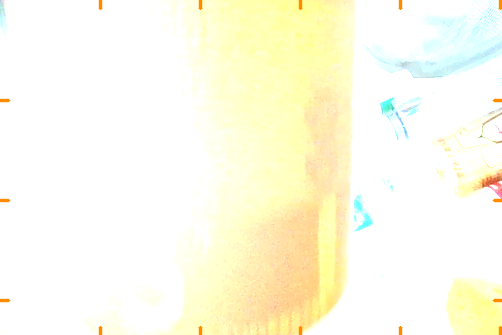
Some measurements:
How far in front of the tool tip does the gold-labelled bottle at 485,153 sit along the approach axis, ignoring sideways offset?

Around 20.7 centimeters

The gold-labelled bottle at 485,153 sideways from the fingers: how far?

Right 18.9 centimeters

